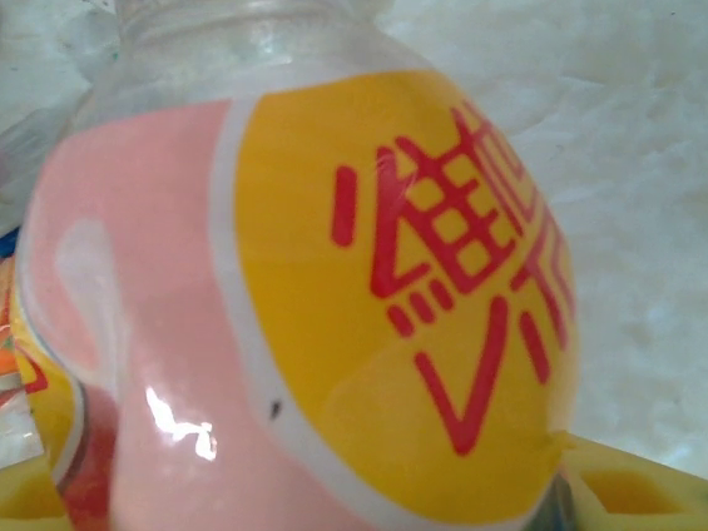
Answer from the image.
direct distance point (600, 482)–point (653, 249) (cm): 20
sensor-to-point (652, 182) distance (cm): 24
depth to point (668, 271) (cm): 24
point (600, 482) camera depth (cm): 7
